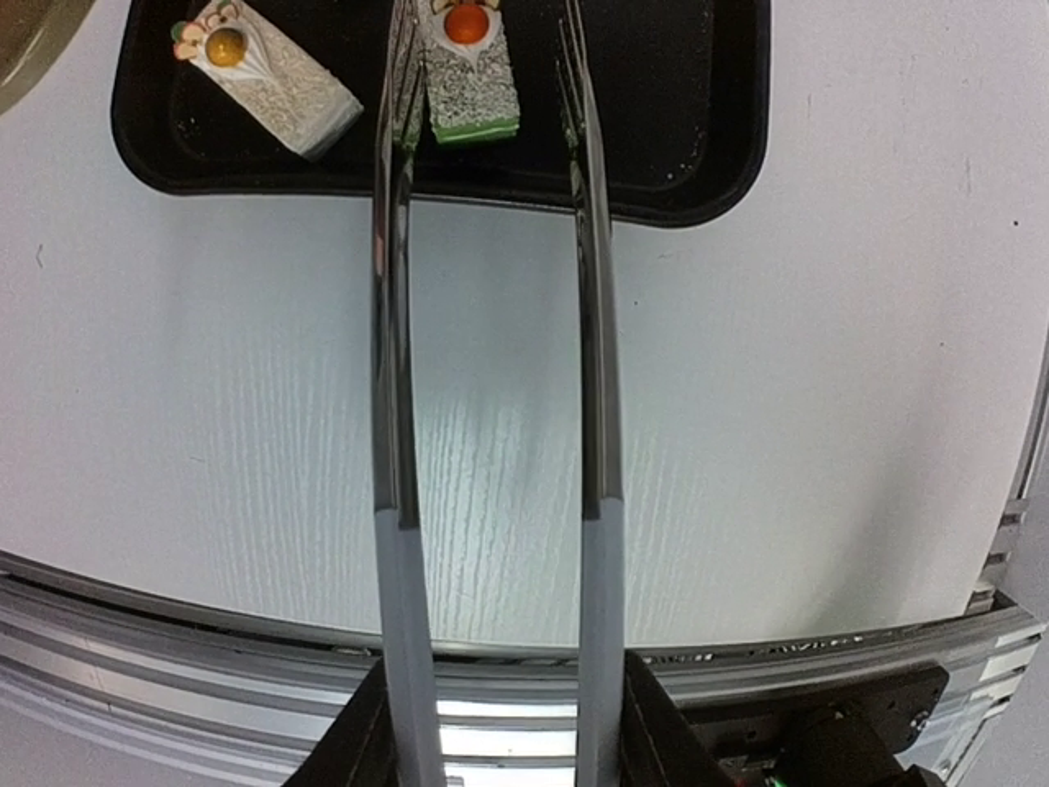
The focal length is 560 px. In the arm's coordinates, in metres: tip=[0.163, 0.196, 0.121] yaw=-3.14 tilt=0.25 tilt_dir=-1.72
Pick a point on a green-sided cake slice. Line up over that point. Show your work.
Green-sided cake slice: at (471, 76)
Going straight down, the gripper lands at: (496, 460)
Error right in the image ≈ -0.006 m
Error up in the image ≈ 0.133 m
Image right, in the arm's axes = (cos(yaw), sin(yaw)) = (cos(-3.14), sin(-3.14)) = (-1.000, -0.002)
Image up, in the arm's axes = (-sin(yaw), cos(yaw)) = (0.002, -1.000)
Move = error right · image right + error up · image up = -0.006 · (-1.000, -0.002) + 0.133 · (0.002, -1.000) = (0.006, -0.133) m
New position = tip + move = (0.163, 0.196) + (0.006, -0.133) = (0.169, 0.063) m
Length of the move = √(0.006² + (-0.133)²) = 0.133 m
Lined up before moving (within 0.02 m)? 0.133 ≥ 0.02, so no
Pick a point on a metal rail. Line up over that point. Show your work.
Metal rail: at (197, 655)
Going straight down, the gripper lands at: (496, 460)
Error right in the image ≈ -0.151 m
Error up in the image ≈ -0.100 m
Image right, in the arm's axes = (cos(yaw), sin(yaw)) = (cos(-3.14), sin(-3.14)) = (-1.000, -0.002)
Image up, in the arm's axes = (-sin(yaw), cos(yaw)) = (0.002, -1.000)
Move = error right · image right + error up · image up = -0.151 · (-1.000, -0.002) + (-0.100) · (0.002, -1.000) = (0.151, 0.100) m
New position = tip + move = (0.163, 0.196) + (0.151, 0.100) = (0.314, 0.296) m
Length of the move = √(0.151² + 0.100²) = 0.181 m
Lined up before moving (within 0.02 m)? 0.181 ≥ 0.02, so no
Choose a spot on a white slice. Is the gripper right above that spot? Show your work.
White slice: at (272, 69)
Going straight down, the gripper lands at: (496, 460)
Error right in the image ≈ -0.069 m
Error up in the image ≈ 0.141 m
Image right, in the arm's axes = (cos(yaw), sin(yaw)) = (cos(-3.14), sin(-3.14)) = (-1.000, -0.002)
Image up, in the arm's axes = (-sin(yaw), cos(yaw)) = (0.002, -1.000)
Move = error right · image right + error up · image up = -0.069 · (-1.000, -0.002) + 0.141 · (0.002, -1.000) = (0.069, -0.141) m
New position = tip + move = (0.163, 0.196) + (0.069, -0.141) = (0.232, 0.055) m
Length of the move = √(0.069² + (-0.141)²) = 0.157 m
Lined up (within 0.02 m)? 0.157 ≥ 0.02, so no
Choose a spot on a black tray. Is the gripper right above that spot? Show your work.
Black tray: at (658, 115)
Going straight down, the gripper lands at: (496, 460)
Error right in the image ≈ 0.063 m
Error up in the image ≈ 0.133 m
Image right, in the arm's axes = (cos(yaw), sin(yaw)) = (cos(-3.14), sin(-3.14)) = (-1.000, -0.002)
Image up, in the arm's axes = (-sin(yaw), cos(yaw)) = (0.002, -1.000)
Move = error right · image right + error up · image up = 0.063 · (-1.000, -0.002) + 0.133 · (0.002, -1.000) = (-0.063, -0.133) m
New position = tip + move = (0.163, 0.196) + (-0.063, -0.133) = (0.100, 0.063) m
Length of the move = √((-0.063)² + (-0.133)²) = 0.147 m
Lined up (within 0.02 m)? 0.147 ≥ 0.02, so no
